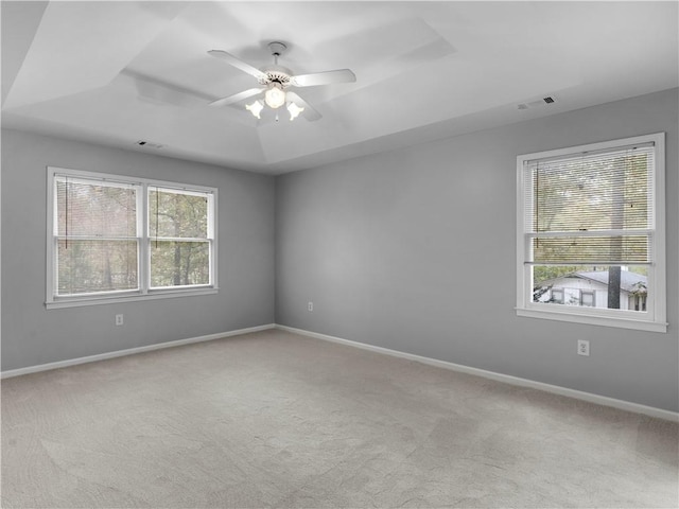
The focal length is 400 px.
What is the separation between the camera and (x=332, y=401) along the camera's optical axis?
3355 millimetres

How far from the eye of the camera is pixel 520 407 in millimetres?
3211

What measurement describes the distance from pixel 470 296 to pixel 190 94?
11.3 feet

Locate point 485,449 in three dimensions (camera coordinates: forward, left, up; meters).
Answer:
(2.55, -0.92, -1.23)

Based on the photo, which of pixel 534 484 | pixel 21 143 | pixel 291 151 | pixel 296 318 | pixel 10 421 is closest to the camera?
pixel 534 484

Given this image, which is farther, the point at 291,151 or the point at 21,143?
the point at 291,151

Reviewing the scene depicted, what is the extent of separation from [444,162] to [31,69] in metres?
3.63

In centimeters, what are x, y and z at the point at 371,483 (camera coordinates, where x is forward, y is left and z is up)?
(220, -18, -124)

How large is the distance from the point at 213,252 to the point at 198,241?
0.26m

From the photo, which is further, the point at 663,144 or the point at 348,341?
the point at 348,341

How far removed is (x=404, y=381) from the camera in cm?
386

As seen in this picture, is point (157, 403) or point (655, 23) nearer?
point (655, 23)

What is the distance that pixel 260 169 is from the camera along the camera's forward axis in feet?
19.0

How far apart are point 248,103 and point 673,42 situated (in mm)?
3548

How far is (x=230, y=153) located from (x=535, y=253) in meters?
3.65

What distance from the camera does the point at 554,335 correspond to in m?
3.56

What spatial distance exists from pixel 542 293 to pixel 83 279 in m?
4.77

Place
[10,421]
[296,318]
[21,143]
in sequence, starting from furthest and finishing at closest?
[296,318], [21,143], [10,421]

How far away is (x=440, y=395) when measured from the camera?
3.48 m

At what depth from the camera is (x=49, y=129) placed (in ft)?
13.0

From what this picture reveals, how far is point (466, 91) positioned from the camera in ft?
10.9

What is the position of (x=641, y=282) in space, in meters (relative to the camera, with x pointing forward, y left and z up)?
(3.21, -2.40, -0.22)

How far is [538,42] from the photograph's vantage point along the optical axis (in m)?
2.62
